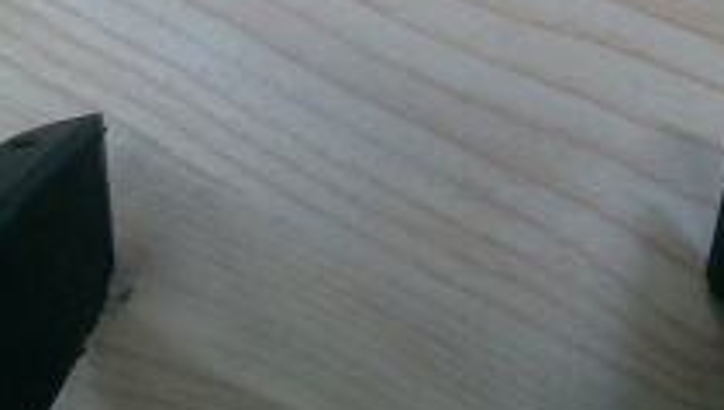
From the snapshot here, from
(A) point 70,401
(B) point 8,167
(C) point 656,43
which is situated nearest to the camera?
(B) point 8,167

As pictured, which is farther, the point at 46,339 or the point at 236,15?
the point at 236,15

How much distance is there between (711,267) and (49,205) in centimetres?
8.4

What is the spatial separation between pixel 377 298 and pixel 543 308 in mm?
22

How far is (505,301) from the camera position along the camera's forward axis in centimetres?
10.3

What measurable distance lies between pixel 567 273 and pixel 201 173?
0.175ft

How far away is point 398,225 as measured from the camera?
0.107 metres

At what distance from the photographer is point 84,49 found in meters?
0.116

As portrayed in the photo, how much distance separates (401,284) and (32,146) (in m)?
0.050

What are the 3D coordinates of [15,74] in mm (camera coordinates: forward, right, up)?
(114, -55, 21)

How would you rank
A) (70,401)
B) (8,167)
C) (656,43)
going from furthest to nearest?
(656,43) → (70,401) → (8,167)

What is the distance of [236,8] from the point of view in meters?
0.120

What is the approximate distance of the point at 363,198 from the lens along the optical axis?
0.108 m

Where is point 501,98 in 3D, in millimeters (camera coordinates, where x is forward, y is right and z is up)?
(114, 21, 16)

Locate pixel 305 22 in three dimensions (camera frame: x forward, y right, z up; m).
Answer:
(0.119, -0.009, 0.030)

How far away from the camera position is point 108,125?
4.39 inches

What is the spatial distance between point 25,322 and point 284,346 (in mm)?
37

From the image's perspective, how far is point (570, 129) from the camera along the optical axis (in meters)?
0.113

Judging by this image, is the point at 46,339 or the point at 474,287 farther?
the point at 474,287

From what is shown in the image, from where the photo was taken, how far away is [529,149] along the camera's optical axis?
111 millimetres

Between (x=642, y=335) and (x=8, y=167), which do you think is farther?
(x=642, y=335)

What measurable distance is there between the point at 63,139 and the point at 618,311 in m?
0.074

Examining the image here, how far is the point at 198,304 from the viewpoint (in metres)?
0.102
